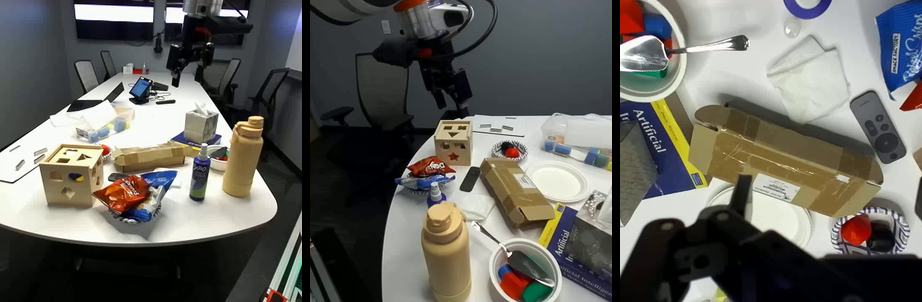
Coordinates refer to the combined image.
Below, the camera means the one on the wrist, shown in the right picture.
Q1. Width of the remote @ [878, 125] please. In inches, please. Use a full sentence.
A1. Measured across, the remote @ [878, 125] comes to 1.8 in.

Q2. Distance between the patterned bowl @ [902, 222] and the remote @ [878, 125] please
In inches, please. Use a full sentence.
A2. Taking depth into account, the patterned bowl @ [902, 222] and the remote @ [878, 125] are 8.0 in apart.

